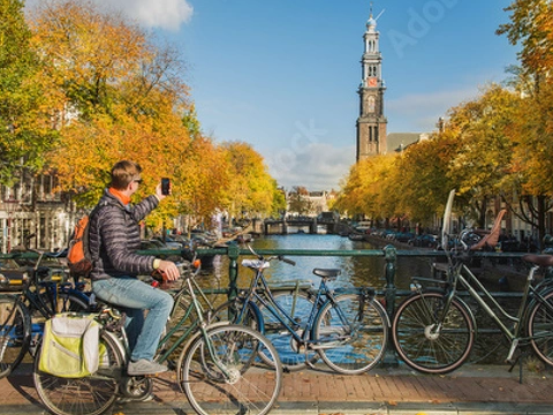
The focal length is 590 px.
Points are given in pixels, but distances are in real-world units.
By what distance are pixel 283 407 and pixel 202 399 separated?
736mm

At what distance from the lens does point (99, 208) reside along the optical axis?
4.81 metres

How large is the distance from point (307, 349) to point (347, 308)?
23.4 inches

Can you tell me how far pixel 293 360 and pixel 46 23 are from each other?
29159 millimetres

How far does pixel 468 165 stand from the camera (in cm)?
3647

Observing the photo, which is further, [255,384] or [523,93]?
[523,93]

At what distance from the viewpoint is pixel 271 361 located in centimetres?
483

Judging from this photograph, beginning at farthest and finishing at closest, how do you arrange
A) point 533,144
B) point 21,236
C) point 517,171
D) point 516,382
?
1. point 21,236
2. point 517,171
3. point 533,144
4. point 516,382

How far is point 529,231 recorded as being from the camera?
51.4m

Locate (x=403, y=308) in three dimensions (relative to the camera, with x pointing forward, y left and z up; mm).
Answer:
(6017, -1292, -1024)

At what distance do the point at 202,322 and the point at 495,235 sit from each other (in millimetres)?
3177

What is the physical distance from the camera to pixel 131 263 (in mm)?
4707

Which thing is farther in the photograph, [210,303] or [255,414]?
[210,303]

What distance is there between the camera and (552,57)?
19.3 m

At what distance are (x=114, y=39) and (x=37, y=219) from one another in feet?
66.2

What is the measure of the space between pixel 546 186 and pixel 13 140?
21.9 meters

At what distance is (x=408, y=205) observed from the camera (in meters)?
51.6

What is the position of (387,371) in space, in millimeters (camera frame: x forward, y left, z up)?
(6109, -1147, -1696)

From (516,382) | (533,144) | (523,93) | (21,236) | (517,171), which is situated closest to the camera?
(516,382)

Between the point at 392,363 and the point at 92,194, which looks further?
the point at 92,194

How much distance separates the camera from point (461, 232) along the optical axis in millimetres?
6296

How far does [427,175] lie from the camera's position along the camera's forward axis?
4462cm

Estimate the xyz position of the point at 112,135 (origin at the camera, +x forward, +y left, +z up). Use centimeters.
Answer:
(2908, 813, 356)
